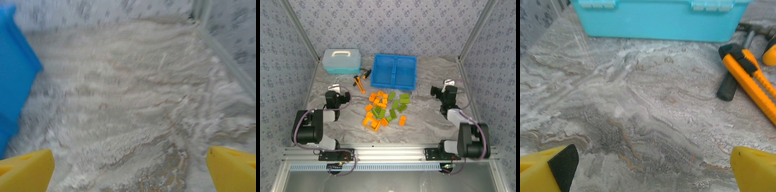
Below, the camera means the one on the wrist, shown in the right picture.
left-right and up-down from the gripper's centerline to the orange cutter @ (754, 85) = Right: 11.4 centimeters; up: 0.7 centimeters.
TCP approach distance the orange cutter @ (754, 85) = 9.4 centimeters.
